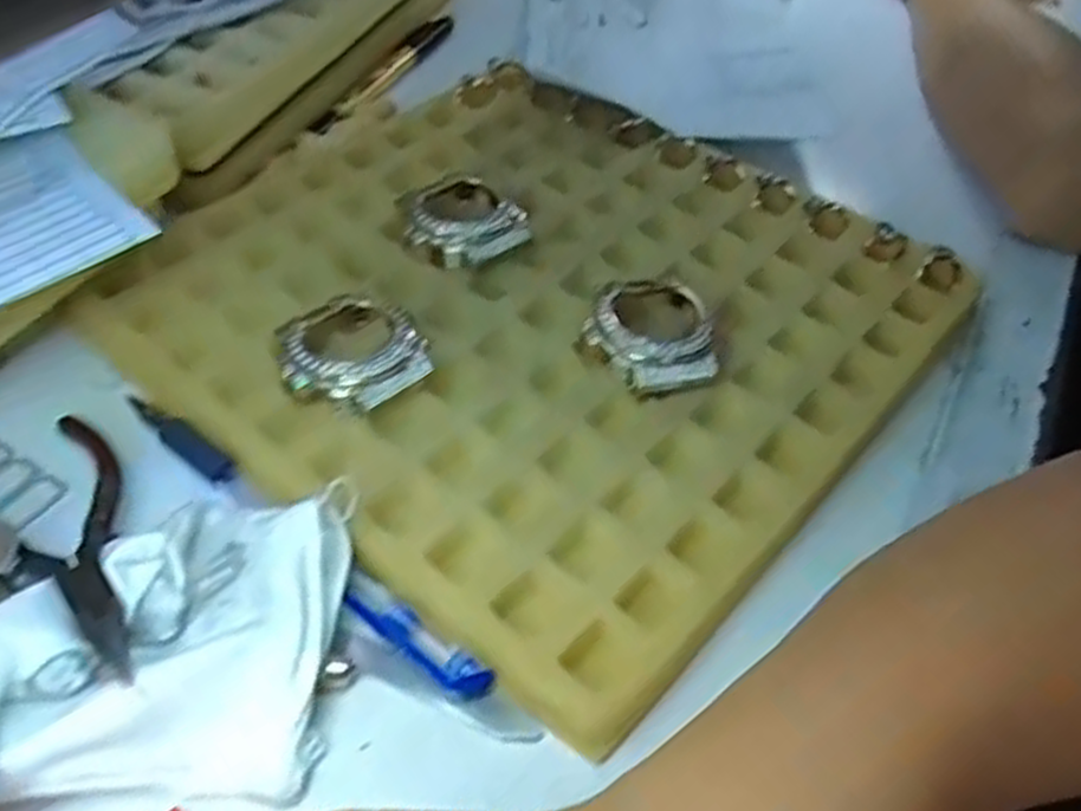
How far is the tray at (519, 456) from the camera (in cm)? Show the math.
Edge pixels: (121, 259), (654, 705)
Physical span parallel to the image plane ≈ 26.1 cm
Apparent span = √((654 − 121)² + (705 − 259)²) = 695 px
Focal length ≈ 930 px
Distance from the camera = focal length × physical span ÷ apparent span = 930 × 26.1 ÷ 695 = 34.9 cm
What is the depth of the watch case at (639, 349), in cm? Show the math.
Edge pixels: (582, 337), (714, 337)
Physical span parallel to the image plane ≈ 4.6 cm
Apparent span = 714 − 582 = 132 px
Distance from the camera = focal length × physical span ÷ apparent span = 930 × 4.6 ÷ 132 = 32.4 cm
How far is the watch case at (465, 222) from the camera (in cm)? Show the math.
Edge pixels: (405, 221), (529, 221)
Physical span parallel to the image plane ≈ 4.9 cm
Apparent span = 529 − 405 = 124 px
Distance from the camera = focal length × physical span ÷ apparent span = 930 × 4.9 ÷ 124 = 36.8 cm
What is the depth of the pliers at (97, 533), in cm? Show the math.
Edge pixels: (88, 424), (102, 664)
Physical span parallel to the image plane ≈ 6.9 cm
Apparent span = √((102 − 88)² + (664 − 424)²) = 240 px
Distance from the camera = focal length × physical span ÷ apparent span = 930 × 6.9 ÷ 240 = 26.7 cm
